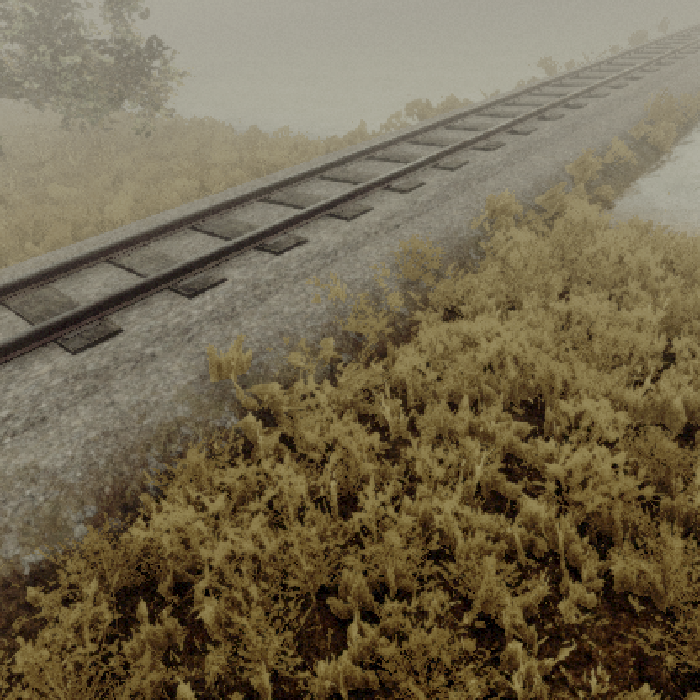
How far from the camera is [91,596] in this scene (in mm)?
3571

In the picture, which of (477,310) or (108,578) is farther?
(477,310)

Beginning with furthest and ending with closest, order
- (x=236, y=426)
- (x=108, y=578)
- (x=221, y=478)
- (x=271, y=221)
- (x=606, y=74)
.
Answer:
1. (x=606, y=74)
2. (x=271, y=221)
3. (x=236, y=426)
4. (x=221, y=478)
5. (x=108, y=578)

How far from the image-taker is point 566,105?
13118 mm

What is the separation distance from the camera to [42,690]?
325 centimetres

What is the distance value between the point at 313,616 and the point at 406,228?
5.72 meters

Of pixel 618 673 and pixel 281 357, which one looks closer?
pixel 618 673

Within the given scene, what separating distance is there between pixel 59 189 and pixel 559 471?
11.4 m

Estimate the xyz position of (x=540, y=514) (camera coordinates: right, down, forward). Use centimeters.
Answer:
(141, 120, 392)

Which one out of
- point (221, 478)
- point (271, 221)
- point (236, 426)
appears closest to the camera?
point (221, 478)

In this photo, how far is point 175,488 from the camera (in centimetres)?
402

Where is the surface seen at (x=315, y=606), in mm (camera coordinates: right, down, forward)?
(-236, 1785, 3763)

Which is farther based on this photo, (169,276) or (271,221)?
(271,221)

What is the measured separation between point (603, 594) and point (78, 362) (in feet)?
16.5

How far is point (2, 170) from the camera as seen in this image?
14.4m

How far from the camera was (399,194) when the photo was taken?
880 cm

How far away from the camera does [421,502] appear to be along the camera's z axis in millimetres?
4266

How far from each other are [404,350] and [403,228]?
2936 millimetres

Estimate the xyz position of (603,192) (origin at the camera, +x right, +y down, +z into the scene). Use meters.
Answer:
(4.52, -2.81, 9.45)

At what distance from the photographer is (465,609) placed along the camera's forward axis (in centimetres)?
362

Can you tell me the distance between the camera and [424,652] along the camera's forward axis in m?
3.28

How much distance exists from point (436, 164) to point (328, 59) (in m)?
31.8
